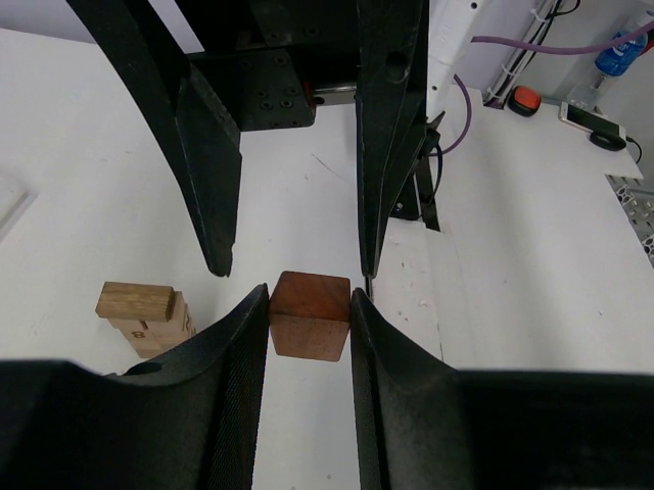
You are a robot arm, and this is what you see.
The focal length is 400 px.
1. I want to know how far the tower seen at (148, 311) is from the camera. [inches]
The depth is 13.8 in.
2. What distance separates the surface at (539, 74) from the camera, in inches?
Approximately 35.0 in.
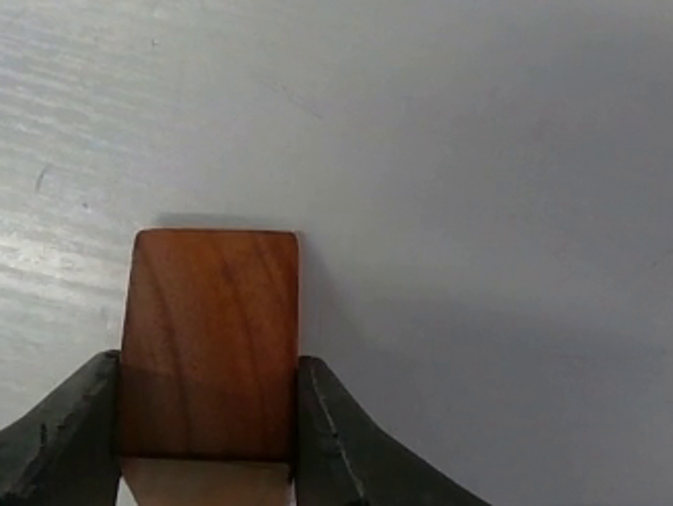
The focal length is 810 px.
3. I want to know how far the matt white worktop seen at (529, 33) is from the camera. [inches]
The depth is 5.6 in.
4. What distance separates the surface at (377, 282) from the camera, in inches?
Approximately 6.0 in.
